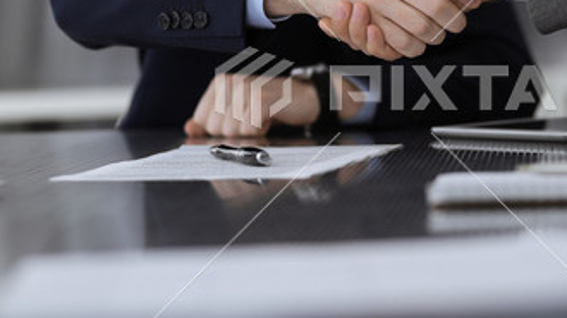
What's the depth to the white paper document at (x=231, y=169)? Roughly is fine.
1170 mm
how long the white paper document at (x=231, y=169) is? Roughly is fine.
299 mm
